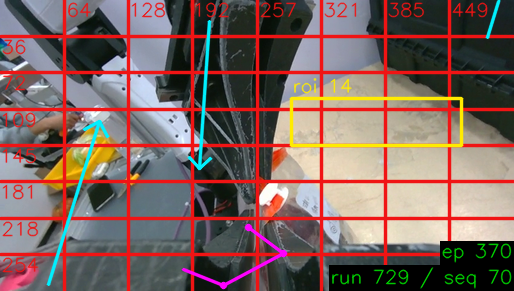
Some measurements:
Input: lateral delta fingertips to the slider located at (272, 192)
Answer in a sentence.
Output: The left/right gap between the gripper fingers and the slider located at (272, 192) measures 0.9 cm to the right.
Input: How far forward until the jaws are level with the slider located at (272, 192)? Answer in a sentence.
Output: Depth-wise, along the approach, the slider located at (272, 192) lies in front of the fingers by 1.4 cm.
